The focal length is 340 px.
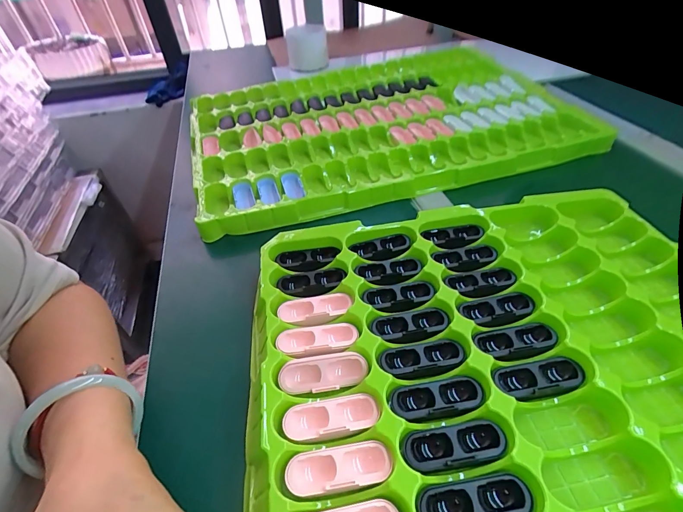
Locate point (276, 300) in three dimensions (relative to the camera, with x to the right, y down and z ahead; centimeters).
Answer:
(-5.7, 3.8, 29.9)

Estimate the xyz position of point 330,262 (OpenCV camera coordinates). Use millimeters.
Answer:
(-11, 6, 335)

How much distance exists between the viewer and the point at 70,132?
3.333ft

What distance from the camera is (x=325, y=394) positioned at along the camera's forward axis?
0.251 m

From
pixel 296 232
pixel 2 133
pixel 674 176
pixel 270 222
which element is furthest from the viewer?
pixel 2 133

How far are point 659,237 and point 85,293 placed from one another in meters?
0.525

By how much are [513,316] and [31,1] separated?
1983 mm

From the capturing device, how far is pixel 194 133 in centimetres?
51.1

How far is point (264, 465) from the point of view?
21.6 centimetres

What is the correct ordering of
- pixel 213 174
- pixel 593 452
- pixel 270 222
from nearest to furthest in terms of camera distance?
pixel 593 452
pixel 270 222
pixel 213 174

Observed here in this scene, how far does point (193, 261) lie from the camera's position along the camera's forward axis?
1.362 ft

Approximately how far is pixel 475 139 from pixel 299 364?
1.386 feet

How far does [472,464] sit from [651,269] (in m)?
0.264

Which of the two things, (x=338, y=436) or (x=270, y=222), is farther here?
(x=270, y=222)

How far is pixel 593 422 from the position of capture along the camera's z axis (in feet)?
0.778

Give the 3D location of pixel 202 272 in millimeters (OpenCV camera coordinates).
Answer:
(-168, 20, 414)

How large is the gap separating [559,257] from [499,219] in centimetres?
6.7

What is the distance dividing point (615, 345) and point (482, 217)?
154mm

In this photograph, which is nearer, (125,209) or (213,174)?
(213,174)

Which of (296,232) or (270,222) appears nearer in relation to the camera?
(296,232)

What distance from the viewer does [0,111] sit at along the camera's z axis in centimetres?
73.5

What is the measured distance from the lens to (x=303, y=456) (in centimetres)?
21.6

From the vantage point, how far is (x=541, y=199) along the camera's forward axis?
1.234ft
